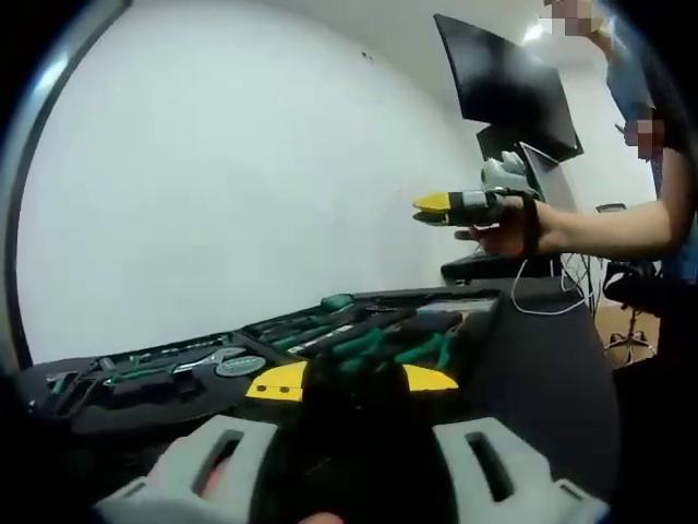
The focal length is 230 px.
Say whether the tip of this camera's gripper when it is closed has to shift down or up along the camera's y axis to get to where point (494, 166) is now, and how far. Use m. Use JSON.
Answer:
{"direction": "up", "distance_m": 0.192}

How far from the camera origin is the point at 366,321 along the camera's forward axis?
0.333 metres

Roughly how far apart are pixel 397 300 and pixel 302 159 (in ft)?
1.975

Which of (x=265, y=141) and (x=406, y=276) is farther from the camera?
(x=406, y=276)

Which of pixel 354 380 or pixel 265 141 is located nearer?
pixel 354 380

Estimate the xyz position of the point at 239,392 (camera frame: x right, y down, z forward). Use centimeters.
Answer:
(-8.8, 10.0, 14.0)

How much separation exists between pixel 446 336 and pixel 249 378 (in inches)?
7.48

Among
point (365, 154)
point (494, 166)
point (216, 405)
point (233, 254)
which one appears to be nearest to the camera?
point (216, 405)

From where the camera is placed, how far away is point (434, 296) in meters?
0.405

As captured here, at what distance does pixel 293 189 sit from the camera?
722 millimetres

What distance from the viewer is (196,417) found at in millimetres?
99

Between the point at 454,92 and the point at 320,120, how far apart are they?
191.6 centimetres

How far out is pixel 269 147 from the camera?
668mm

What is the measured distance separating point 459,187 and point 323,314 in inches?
66.75

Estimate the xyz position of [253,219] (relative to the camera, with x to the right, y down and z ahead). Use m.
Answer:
(-0.292, -0.121, 0.621)

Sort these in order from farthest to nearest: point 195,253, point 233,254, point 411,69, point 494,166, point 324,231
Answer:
1. point 411,69
2. point 324,231
3. point 233,254
4. point 195,253
5. point 494,166

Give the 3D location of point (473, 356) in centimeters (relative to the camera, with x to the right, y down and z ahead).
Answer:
(9.7, 7.7, 15.7)

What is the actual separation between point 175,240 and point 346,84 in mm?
1098

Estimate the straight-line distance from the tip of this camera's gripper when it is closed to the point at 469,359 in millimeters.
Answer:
100

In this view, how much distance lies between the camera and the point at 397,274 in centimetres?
102.3

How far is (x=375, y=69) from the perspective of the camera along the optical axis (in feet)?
3.867

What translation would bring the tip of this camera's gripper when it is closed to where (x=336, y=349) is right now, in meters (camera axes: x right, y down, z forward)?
(-0.016, 0.046, 0.114)

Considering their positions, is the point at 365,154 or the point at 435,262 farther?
the point at 435,262

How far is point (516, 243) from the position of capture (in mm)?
270

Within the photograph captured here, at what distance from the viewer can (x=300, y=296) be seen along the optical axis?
0.704 m

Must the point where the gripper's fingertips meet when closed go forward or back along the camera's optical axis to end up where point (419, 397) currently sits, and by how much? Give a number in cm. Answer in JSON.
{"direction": "back", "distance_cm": 4.5}

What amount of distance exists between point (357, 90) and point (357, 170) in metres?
0.561
